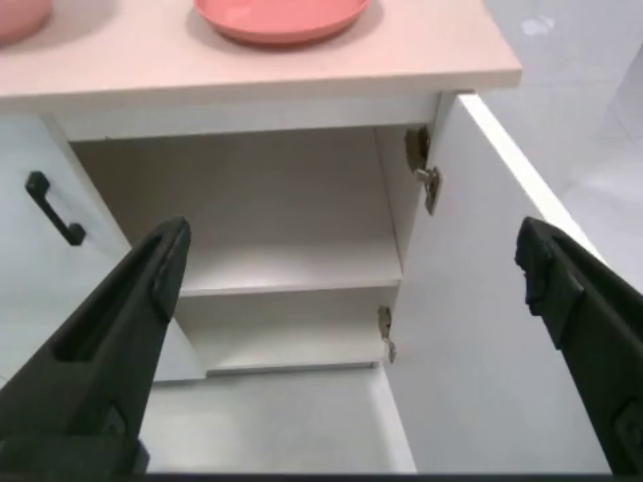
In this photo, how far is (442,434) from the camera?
0.58m

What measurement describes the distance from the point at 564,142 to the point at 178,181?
3.444ft

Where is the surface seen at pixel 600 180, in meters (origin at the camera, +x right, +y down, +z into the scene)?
(0.878, -0.191, 1.354)

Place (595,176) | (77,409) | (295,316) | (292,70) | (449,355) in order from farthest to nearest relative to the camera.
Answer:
1. (595,176)
2. (295,316)
3. (449,355)
4. (292,70)
5. (77,409)

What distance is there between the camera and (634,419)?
76 millimetres

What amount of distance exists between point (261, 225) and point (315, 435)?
17.87 inches

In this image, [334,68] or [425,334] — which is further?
[425,334]

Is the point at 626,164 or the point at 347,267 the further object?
the point at 626,164

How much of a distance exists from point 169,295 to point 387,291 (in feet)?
2.41

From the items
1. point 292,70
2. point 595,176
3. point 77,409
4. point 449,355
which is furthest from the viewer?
point 595,176

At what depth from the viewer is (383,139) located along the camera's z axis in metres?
0.78

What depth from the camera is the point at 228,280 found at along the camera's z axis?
67.1cm

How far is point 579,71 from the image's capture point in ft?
3.40

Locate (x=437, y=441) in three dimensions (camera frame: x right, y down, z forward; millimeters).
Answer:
(161, 279, 603)

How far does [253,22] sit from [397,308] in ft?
1.55

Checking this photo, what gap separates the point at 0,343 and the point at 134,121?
1.928ft

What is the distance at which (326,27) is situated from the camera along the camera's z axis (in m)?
0.37

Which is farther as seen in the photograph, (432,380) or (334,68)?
(432,380)

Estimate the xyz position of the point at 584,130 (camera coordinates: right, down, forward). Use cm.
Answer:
(72.4, -30.4, 118.6)

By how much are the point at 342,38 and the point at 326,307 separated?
62.4cm

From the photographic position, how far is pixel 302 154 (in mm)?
839

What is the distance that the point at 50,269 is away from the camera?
0.57 m

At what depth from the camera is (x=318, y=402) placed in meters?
0.92
